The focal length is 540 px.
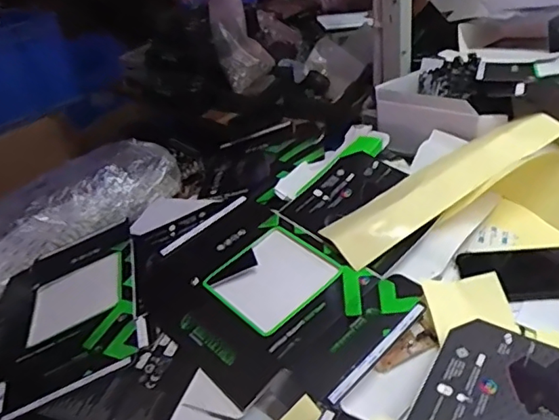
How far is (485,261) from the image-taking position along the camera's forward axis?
66.3 centimetres

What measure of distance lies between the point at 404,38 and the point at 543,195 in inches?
16.10

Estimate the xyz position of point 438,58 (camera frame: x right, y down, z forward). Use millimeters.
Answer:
(289, -276, 958)

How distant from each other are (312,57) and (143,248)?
1.901 ft

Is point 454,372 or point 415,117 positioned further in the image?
point 415,117

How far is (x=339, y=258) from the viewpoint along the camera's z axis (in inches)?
25.82

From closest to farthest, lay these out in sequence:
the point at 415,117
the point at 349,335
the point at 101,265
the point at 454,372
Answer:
1. the point at 454,372
2. the point at 349,335
3. the point at 101,265
4. the point at 415,117

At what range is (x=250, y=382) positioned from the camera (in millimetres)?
550

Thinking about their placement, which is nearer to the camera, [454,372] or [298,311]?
[454,372]

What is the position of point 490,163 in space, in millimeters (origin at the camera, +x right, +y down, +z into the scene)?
(270, -59, 678)

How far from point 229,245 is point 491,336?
33.1 centimetres

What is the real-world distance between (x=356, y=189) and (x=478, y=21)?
0.503m

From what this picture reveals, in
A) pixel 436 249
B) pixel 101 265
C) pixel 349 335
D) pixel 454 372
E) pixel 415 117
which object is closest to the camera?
pixel 454 372

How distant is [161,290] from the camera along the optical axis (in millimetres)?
684

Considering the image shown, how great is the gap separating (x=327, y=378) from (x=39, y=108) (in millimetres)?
983

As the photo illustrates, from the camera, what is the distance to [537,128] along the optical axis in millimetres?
708

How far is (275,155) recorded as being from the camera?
0.930m

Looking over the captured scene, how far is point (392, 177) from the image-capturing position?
74.4 centimetres

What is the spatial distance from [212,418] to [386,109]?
22.24 inches

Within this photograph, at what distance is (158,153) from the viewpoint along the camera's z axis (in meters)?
0.937

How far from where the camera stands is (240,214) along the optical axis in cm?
75.3

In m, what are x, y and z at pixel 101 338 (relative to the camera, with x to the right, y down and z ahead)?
(-0.203, 0.145, 0.639)

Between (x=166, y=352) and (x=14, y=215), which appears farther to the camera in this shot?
(x=14, y=215)
